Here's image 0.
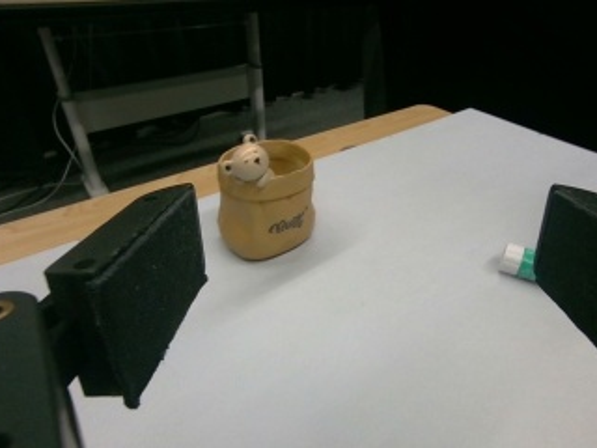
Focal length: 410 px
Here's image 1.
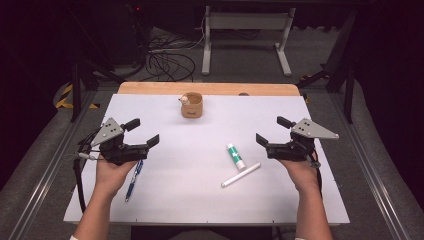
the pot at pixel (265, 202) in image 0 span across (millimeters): 72
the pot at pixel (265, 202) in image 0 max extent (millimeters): 105
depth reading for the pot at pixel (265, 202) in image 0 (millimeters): 316
